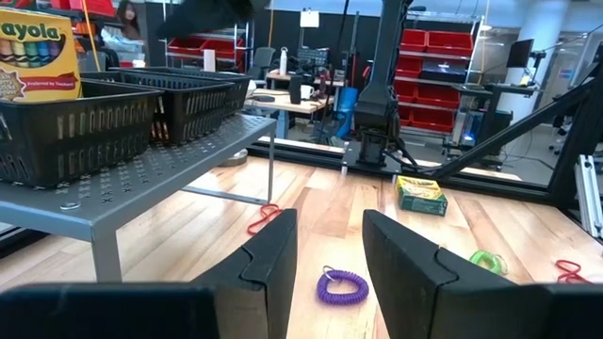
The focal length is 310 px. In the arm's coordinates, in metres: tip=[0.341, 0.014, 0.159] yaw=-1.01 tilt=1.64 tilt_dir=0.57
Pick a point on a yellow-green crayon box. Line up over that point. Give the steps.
Yellow-green crayon box: at (39, 56)
Spot straight below the gripper: below the image
Offset right in the image ≈ -0.200 m
Offset up in the image ≈ 0.123 m
Image right, in the arm's axes = (cos(yaw), sin(yaw)) = (cos(-1.01), sin(-1.01)) = (0.532, -0.847)
Image up, in the arm's axes = (-sin(yaw), cos(yaw)) = (0.847, 0.532)
Move = offset right × image right + offset up × image up = -0.200 × (0.532, -0.847) + 0.123 × (0.847, 0.532) = (-0.002, 0.235) m
Goal = tip + move = (0.341, 0.014) + (-0.002, 0.235) = (0.339, 0.249) m
Distance to move = √((-0.002)² + 0.235²) = 0.235 m
Lined up already (within 0.02 m)? 0.235 ≥ 0.02, so no
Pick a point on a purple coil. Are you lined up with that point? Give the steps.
Purple coil: at (346, 298)
Spot straight below the gripper: below the image
Offset right in the image ≈ 0.045 m
Offset up in the image ≈ 0.156 m
Image right, in the arm's axes = (cos(yaw), sin(yaw)) = (cos(-1.01), sin(-1.01)) = (0.532, -0.847)
Image up, in the arm's axes = (-sin(yaw), cos(yaw)) = (0.847, 0.532)
Move = offset right × image right + offset up × image up = 0.045 × (0.532, -0.847) + 0.156 × (0.847, 0.532) = (0.156, 0.045) m
Goal = tip + move = (0.341, 0.014) + (0.156, 0.045) = (0.497, 0.059) m
Distance to move = √(0.156² + 0.045²) = 0.162 m
Lined up (within 0.02 m)? 0.162 ≥ 0.02, so no
